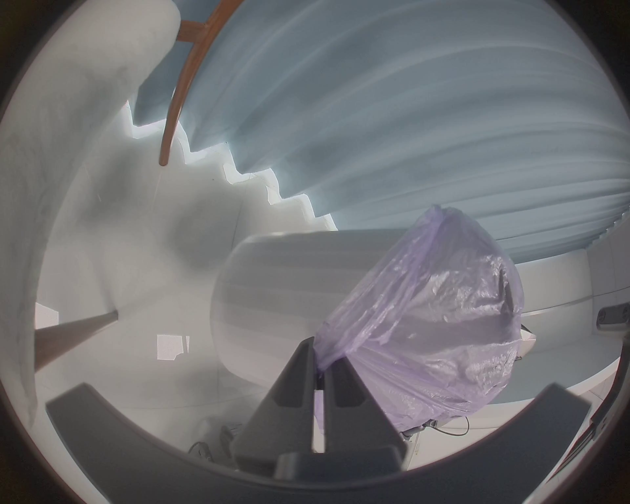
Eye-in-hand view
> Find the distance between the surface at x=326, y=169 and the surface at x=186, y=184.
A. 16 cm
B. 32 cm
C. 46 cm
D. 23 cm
C. 46 cm
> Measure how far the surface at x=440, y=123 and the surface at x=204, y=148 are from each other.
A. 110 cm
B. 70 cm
B. 70 cm
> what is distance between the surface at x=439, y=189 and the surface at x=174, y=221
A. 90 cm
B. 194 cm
A. 90 cm
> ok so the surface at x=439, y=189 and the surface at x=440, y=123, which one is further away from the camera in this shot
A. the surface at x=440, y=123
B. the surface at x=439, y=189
B. the surface at x=439, y=189
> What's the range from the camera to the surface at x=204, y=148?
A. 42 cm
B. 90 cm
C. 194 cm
A. 42 cm
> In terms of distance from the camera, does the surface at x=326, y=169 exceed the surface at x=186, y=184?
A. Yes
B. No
A. Yes
